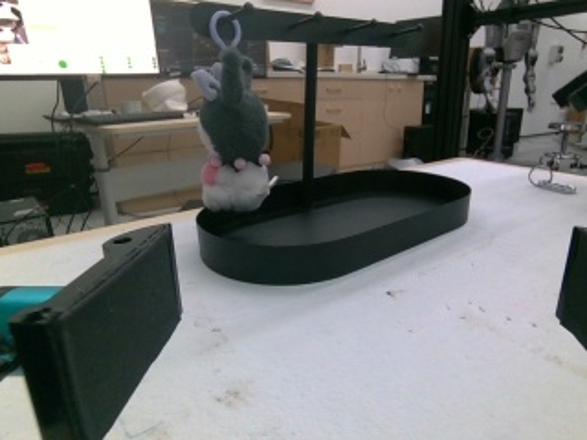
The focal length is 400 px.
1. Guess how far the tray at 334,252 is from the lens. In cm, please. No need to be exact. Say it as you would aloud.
twenty-eight centimetres
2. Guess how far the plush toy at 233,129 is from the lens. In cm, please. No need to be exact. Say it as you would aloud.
thirty-one centimetres
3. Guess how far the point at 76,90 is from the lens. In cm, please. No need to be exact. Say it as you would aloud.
one hundred sixty-one centimetres
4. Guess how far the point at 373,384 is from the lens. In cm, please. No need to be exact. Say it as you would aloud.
eighteen centimetres
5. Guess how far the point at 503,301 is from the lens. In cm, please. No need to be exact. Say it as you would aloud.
twenty-four centimetres
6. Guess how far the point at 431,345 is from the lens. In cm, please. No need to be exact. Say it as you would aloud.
twenty centimetres
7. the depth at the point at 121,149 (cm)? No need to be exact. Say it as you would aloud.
two hundred thirty-one centimetres
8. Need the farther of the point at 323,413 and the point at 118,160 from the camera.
the point at 118,160
